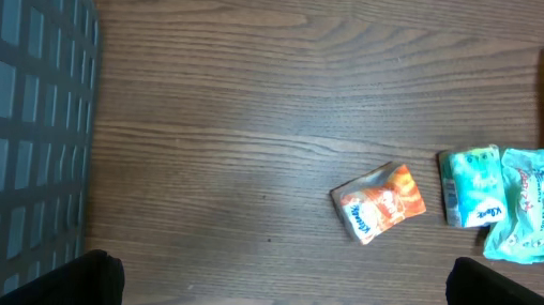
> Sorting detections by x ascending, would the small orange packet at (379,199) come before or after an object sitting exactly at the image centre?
After
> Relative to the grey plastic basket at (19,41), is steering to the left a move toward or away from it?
Toward
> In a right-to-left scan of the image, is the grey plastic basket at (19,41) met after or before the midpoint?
After
